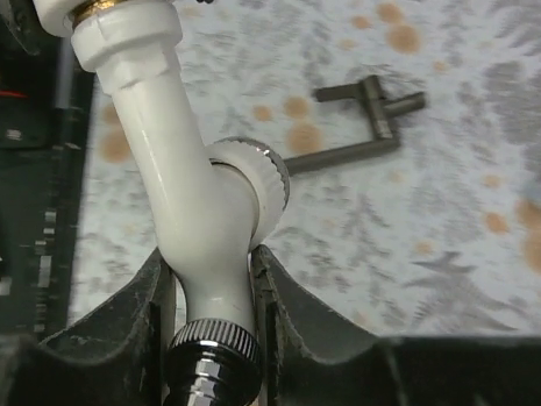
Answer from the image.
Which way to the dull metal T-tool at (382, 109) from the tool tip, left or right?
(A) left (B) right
(B)
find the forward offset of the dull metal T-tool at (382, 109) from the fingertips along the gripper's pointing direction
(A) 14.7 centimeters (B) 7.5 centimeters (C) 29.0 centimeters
(C)
